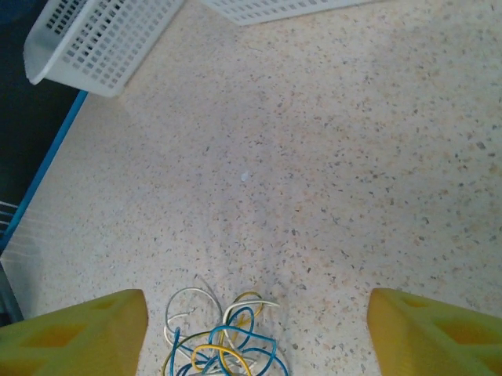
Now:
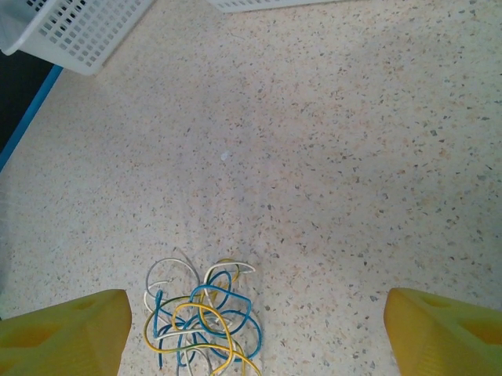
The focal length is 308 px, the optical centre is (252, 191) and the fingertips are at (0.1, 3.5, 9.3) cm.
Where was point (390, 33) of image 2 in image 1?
[421, 34]
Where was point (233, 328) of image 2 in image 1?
[257, 370]
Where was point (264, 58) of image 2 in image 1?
[283, 70]
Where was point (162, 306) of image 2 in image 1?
[182, 343]
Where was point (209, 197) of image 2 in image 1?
[229, 221]
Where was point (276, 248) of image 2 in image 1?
[302, 278]
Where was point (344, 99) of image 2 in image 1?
[372, 110]
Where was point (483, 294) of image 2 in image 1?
out of view
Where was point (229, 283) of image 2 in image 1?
[252, 319]
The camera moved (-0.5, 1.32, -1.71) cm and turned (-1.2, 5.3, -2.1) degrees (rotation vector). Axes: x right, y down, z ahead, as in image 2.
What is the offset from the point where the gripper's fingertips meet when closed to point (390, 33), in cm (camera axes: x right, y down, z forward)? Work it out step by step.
Same point in image 1: (421, 34)
Lens distortion: small
Corrected for the turn = (421, 34) rotated by (1.2, -5.3, 2.1) degrees = (393, 39)
Disparity in y = 39 − 33 = 6 px, too small to triangulate
Depth ≈ 24.1 cm
Right of the camera ≈ 10.9 cm
Down from the camera ≈ -12.5 cm
From the fingertips = (right, down, depth) − fingertips = (10.9, -12.5, 24.1) − (0.1, 3.5, 9.3) = (10.8, -16.0, 14.8) cm
Is that point where the fingertips would close? no
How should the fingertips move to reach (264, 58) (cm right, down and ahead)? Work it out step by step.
Same point in image 1: (283, 70)
Lens distortion: small
Corrected for the turn = (283, 70) rotated by (1.2, -5.3, 2.1) degrees = (259, 64)
Disparity in y = 64 − 58 = 6 px, too small to triangulate
Depth ≈ 30.1 cm
Right of the camera = (x − centre x) × depth / focal length = (264 − 252) × 30.1 / 308 = 1.2 cm
Down from the camera = (y − centre y) × depth / focal length = (58 − 191) × 30.1 / 308 = -13.0 cm
From the fingertips = (right, down, depth) − fingertips = (1.2, -13.0, 30.1) − (0.1, 3.5, 9.3) = (1.1, -16.5, 20.8) cm
Is that point where the fingertips would close? no
